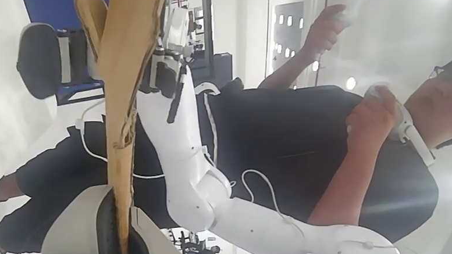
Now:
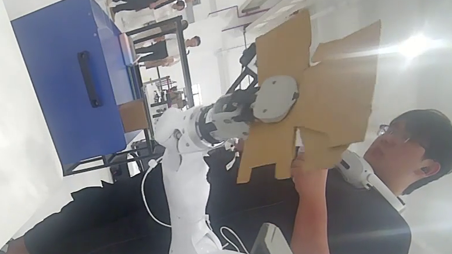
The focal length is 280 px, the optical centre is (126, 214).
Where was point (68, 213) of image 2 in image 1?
[63, 152]
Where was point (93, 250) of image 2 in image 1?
hidden
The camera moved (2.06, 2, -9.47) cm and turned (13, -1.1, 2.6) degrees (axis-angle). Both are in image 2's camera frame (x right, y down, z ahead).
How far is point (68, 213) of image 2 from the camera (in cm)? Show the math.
Match in image 1: (63, 152)
Lens distortion: small
Without the rotation = (63, 152) rotated by (-13, 1.1, -2.6) degrees = (69, 219)
Parallax in y = 219 − 213 = 6 px, too small to triangulate
Depth by eye ≈ 108.5 cm
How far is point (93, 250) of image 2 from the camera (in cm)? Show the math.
Match in image 1: hidden, so can't triangulate
Depth by eye ≈ 96.1 cm
